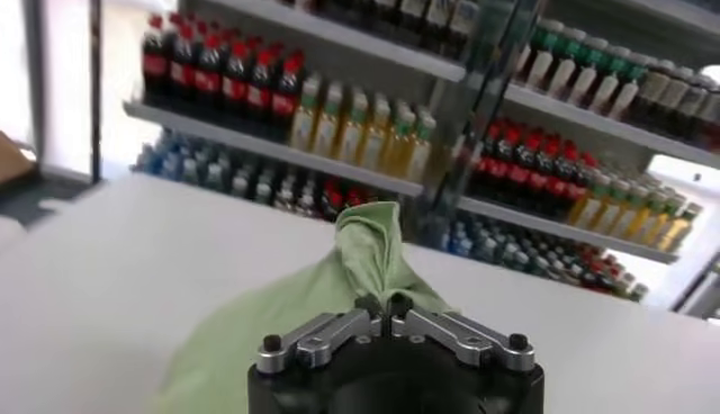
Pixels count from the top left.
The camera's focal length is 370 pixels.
Let me know the depth of the spot at (59, 199). (Unit: cm) Digits only. 166.1
farther from camera: the spot at (617, 313) or the spot at (455, 32)? spot at (455, 32)
Along the viewing direction, how far away is the spot at (257, 70), in cm? Digits only. 101.3
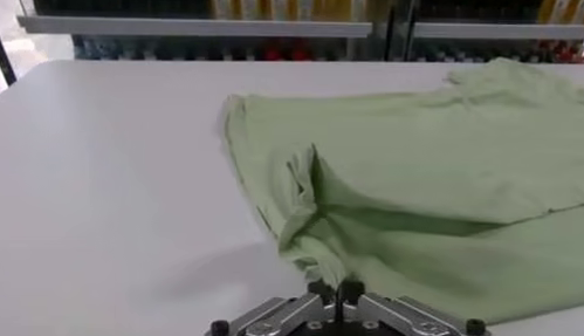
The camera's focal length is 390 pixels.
Let me know the depth of the spot at (169, 116). (Unit: cm) Digits only. 42.3
farther from camera: the spot at (171, 194) or the spot at (18, 97)? spot at (18, 97)
Along the viewing direction, how far away is the spot at (542, 194), in cm? Digits only. 31.1
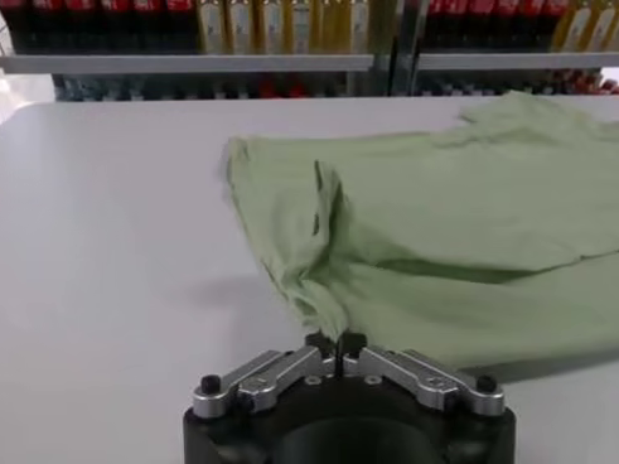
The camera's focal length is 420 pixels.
Let me know the depth of the spot at (143, 327). (Unit: cm) Digits only. 24.9
farther from camera: the spot at (370, 290) or the spot at (4, 438)? spot at (370, 290)
Along the viewing direction, how far away is the spot at (560, 136), in cm? Digits only. 48.1
